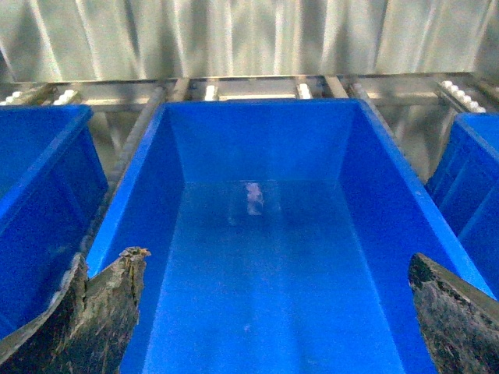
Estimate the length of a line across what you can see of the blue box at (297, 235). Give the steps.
Actual span ≈ 35.5 cm
Edges: (97, 235), (455, 236)
Span in pixels = sqrt((455 - 97)^2 + (236 - 235)^2) = 358 px
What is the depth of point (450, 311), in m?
0.081
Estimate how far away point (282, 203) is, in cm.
60.4
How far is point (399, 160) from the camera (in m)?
0.415
